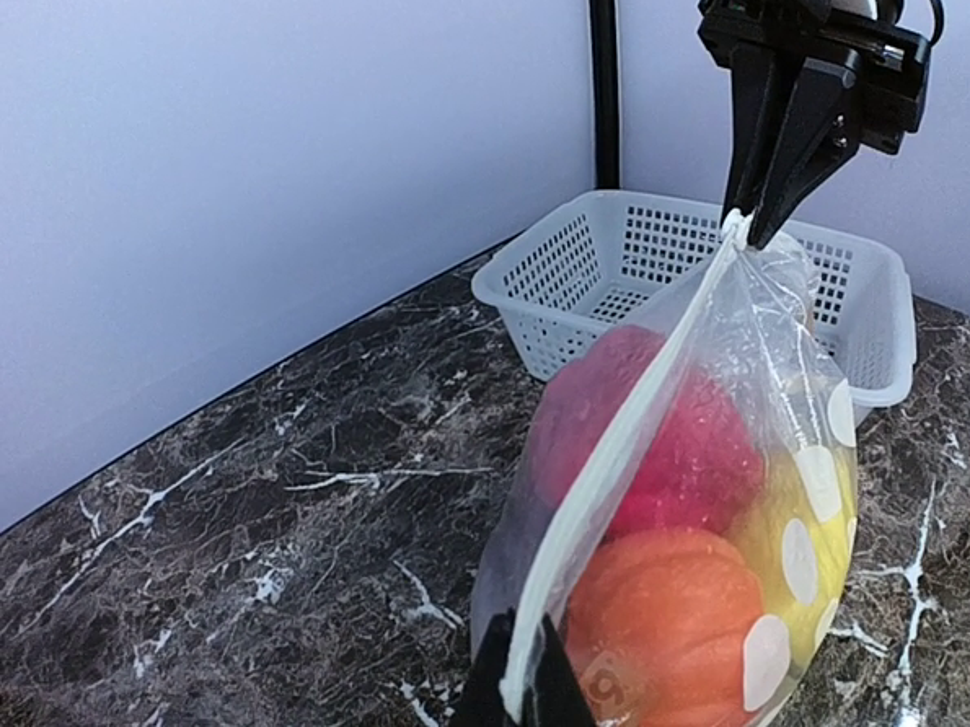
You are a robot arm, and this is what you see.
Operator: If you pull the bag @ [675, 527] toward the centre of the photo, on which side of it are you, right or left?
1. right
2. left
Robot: 2
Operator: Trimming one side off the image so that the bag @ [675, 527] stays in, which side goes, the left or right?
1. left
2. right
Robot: 1
